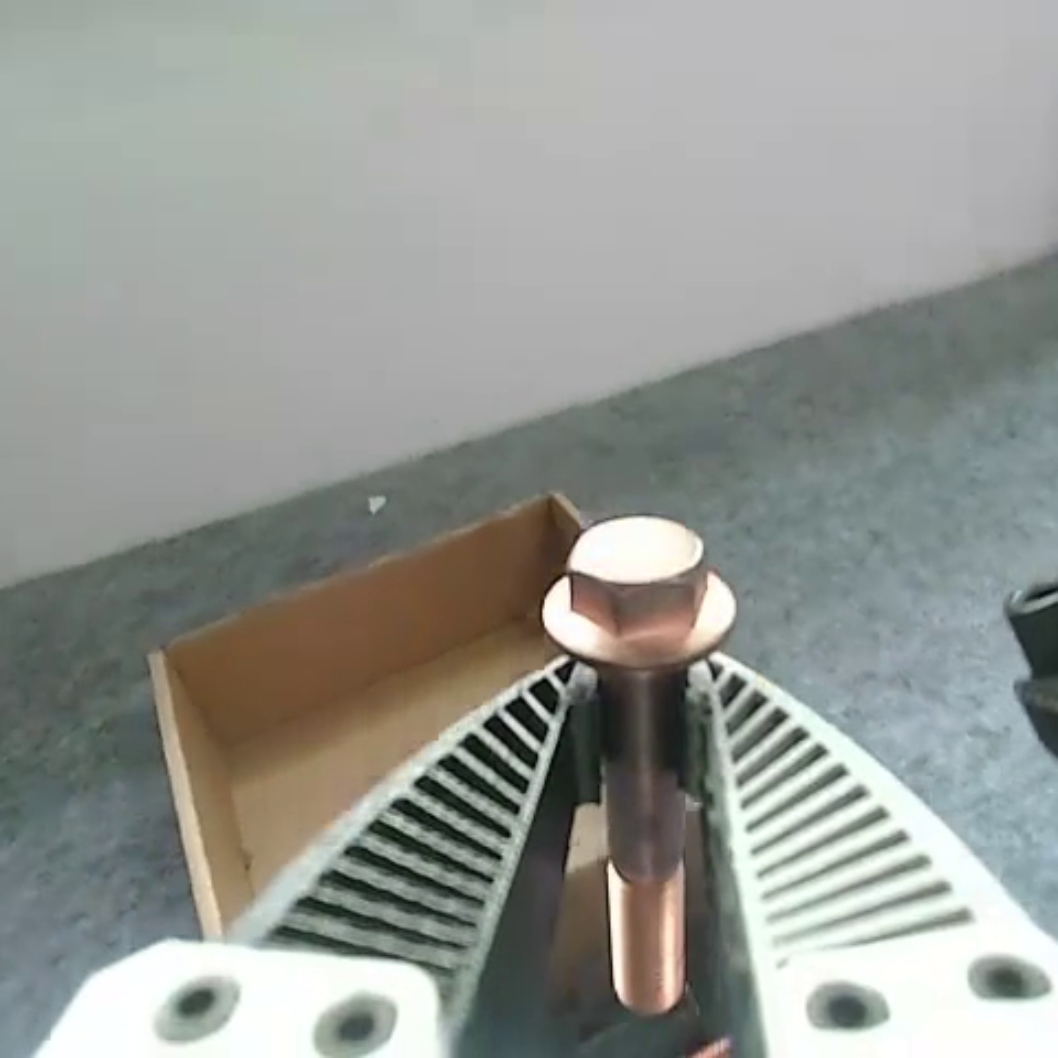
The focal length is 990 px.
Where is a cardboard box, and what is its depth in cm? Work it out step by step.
Position in the image: (289, 704)
Edge pixels: (176, 803), (541, 498)
Size in the image = sqrt((541 - 176)^2 + (803 - 498)^2) = 476 px
True size ≈ 15.8 cm
Distance from the camera = focal length * true size / size in the image = 990 * 15.8 / 476 = 32.9 cm
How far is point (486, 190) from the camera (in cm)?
44.7
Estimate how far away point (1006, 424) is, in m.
0.47
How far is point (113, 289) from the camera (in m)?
0.41
